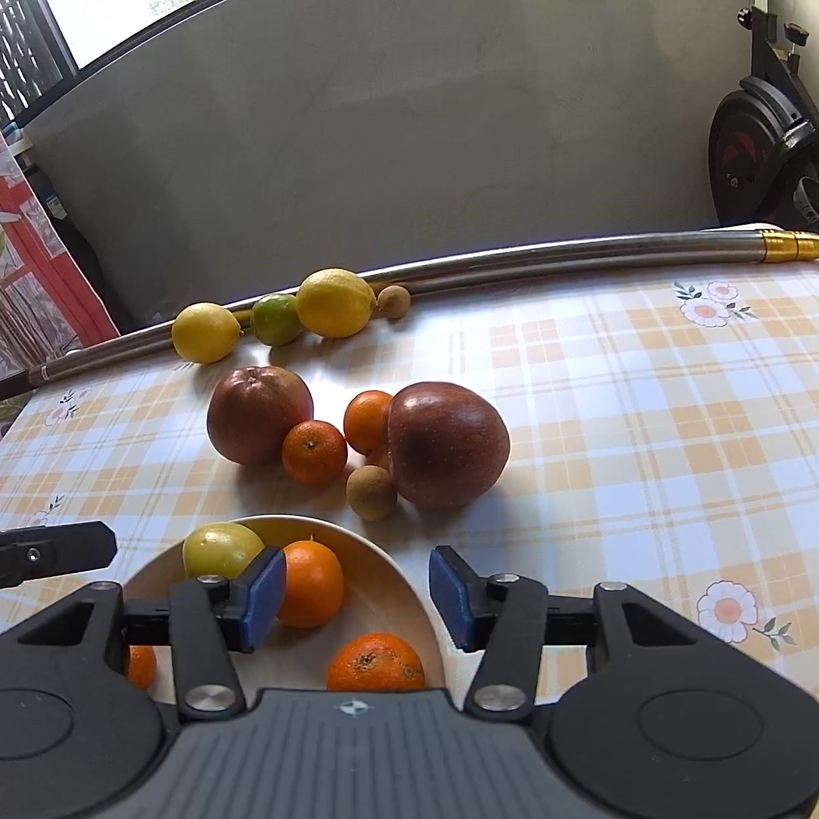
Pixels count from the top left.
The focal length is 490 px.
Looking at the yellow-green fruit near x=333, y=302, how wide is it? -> 61 millimeters.
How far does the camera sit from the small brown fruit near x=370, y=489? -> 253 millimeters.
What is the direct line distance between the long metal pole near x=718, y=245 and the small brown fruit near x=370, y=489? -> 359 millimeters.
